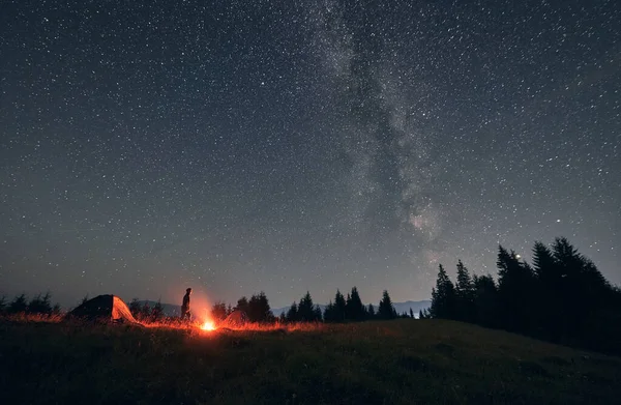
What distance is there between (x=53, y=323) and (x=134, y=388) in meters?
6.17

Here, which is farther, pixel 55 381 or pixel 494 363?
pixel 494 363

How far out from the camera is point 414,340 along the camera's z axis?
13766mm

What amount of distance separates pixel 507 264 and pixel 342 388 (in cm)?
4851

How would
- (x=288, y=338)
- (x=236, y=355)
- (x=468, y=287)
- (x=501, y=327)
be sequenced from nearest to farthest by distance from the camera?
(x=236, y=355) < (x=288, y=338) < (x=501, y=327) < (x=468, y=287)

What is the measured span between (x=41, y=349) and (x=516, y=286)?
166 ft

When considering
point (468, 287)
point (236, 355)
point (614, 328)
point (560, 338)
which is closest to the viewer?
point (236, 355)

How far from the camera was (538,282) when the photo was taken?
121 ft

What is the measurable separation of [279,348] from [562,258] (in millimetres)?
43714

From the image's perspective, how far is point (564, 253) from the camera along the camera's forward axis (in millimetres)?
35719

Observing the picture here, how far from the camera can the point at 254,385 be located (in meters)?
6.25

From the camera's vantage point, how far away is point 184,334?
30.3ft

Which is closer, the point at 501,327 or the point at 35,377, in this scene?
the point at 35,377

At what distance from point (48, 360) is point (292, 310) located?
74890 millimetres

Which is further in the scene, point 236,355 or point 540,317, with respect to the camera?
point 540,317

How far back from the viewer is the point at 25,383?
18.3 ft

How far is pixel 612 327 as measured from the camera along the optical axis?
24859 millimetres

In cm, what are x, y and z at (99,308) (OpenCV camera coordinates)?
(-966, 484, 1238)

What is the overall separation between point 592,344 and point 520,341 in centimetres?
986

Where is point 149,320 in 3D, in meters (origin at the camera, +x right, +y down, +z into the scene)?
(-7.95, 5.83, 13.33)

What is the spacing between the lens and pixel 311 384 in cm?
663

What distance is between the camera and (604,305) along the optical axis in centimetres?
3050

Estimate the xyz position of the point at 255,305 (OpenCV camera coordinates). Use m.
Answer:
(-12.96, 23.98, 63.16)
